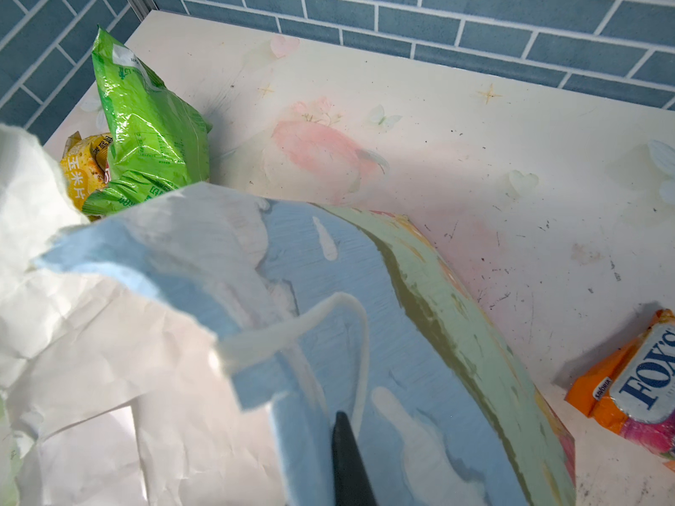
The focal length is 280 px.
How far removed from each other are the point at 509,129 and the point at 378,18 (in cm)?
24.9

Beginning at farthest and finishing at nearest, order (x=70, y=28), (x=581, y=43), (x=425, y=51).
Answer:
1. (x=70, y=28)
2. (x=425, y=51)
3. (x=581, y=43)

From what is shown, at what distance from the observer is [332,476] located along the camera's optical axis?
0.066m

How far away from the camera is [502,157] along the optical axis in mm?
383

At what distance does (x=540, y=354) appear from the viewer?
29.9 cm

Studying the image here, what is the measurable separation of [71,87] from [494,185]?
0.745 m

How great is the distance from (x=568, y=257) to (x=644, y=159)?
161 mm

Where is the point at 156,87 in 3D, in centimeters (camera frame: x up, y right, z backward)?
(18.0, -21.3, -32.9)

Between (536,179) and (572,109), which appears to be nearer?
(536,179)

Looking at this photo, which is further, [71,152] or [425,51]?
[425,51]

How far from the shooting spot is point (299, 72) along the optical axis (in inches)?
18.49

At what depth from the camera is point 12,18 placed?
1.406 feet

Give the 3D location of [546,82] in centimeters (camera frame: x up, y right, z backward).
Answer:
(22.6, 29.6, -42.9)

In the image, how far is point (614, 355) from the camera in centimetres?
28.0

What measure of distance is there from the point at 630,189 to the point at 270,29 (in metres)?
0.590

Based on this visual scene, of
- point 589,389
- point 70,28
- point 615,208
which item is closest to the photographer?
point 589,389

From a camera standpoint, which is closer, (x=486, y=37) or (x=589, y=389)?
(x=589, y=389)

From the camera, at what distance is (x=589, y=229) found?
13.42 inches

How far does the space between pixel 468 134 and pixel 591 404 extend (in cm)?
31.2

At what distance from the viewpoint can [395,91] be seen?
43.6 cm

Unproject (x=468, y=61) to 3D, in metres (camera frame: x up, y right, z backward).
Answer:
(0.267, 0.194, -0.447)

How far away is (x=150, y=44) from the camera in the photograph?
536mm

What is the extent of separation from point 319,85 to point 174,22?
13.81 inches
